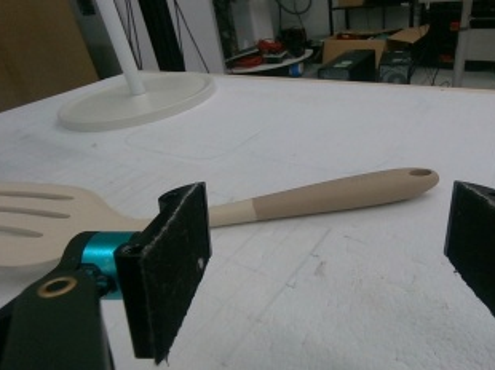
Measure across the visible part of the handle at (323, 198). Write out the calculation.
Real size: about 1.7 cm
Edges: (321, 184), (326, 211)
Size in the image = sqrt((326 - 321)^2 + (211 - 184)^2) = 27 px
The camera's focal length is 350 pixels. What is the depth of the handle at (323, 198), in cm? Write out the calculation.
Depth = focal length * real size / size in the image = 350 * 1.7 / 27 = 22.0 cm
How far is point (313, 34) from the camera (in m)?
3.470
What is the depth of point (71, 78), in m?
1.704
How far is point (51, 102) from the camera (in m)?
0.547
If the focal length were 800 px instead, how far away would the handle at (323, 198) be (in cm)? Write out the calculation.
Depth = focal length * real size / size in the image = 800 * 1.7 / 27 = 50.4 cm
